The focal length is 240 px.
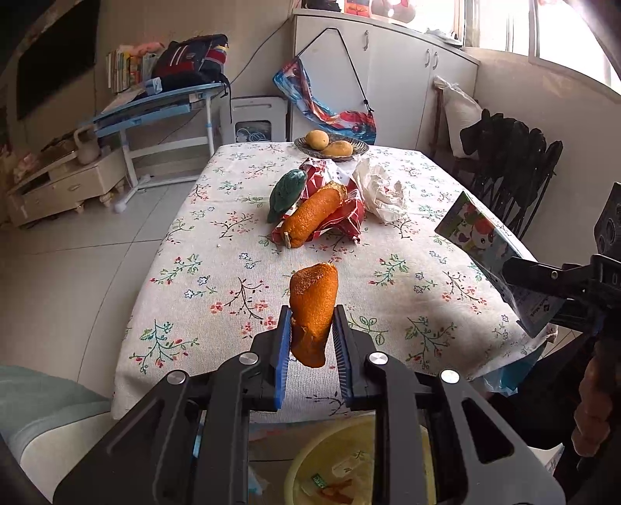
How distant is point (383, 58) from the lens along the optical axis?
937mm

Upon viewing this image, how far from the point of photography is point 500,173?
32.15 inches

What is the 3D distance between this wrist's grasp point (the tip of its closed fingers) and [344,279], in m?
0.084

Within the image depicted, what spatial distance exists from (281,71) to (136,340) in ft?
4.061

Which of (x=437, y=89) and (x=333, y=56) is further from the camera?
(x=437, y=89)

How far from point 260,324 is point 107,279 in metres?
0.945

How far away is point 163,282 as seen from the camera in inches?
7.33

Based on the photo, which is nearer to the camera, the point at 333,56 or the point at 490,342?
the point at 490,342

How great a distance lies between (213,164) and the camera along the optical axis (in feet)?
1.282

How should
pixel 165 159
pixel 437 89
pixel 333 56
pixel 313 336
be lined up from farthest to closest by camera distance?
pixel 165 159 → pixel 437 89 → pixel 333 56 → pixel 313 336

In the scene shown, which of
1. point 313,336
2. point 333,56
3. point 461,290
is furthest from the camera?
point 333,56

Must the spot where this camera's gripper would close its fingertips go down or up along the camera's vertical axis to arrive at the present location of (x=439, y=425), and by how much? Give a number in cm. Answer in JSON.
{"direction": "down", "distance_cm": 1.8}

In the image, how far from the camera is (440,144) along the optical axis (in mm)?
1246

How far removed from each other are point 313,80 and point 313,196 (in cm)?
111.4

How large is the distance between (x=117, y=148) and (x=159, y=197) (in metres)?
0.489

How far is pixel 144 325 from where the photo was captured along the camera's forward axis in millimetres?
150

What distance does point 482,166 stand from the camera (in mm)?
944

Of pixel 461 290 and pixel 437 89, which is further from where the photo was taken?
pixel 437 89

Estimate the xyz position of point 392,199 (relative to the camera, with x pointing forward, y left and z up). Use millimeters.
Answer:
(284, -104, 66)

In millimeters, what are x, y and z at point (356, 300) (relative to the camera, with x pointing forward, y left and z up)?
(191, -38, -39)

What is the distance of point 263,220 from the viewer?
0.272m

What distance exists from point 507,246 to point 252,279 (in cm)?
19.8

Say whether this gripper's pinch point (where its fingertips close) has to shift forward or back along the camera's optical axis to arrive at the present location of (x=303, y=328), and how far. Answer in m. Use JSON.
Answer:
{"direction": "back", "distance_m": 0.023}

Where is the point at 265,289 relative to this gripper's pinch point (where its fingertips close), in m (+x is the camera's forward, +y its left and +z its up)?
(0.063, 0.036, 0.004)

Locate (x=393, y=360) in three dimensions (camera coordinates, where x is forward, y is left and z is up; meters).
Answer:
(0.076, -0.030, -0.039)

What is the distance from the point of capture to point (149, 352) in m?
0.134

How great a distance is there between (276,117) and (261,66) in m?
0.393
